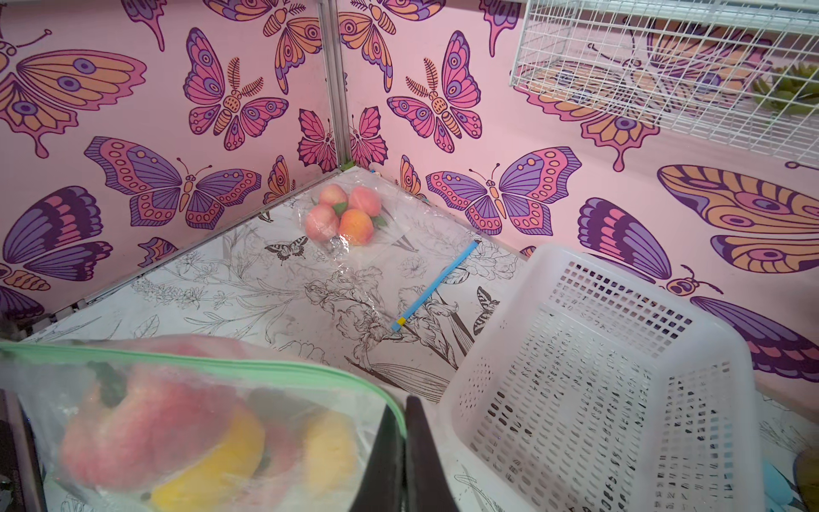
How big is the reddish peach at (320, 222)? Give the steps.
Real size ~ 6.5 cm
Edge pixels: (305, 222), (338, 222)
Size in the image = 338 - 305 = 33 px
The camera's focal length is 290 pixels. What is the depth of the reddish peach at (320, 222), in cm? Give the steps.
Distance from the camera = focal length * real size / size in the image = 290 * 6.5 / 33 = 57.1 cm
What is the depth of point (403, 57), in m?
0.593
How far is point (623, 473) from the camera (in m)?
0.351
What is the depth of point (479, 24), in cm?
47.2
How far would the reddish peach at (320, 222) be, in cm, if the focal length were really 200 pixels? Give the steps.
Distance from the camera = focal length * real size / size in the image = 200 * 6.5 / 33 = 39.4 cm
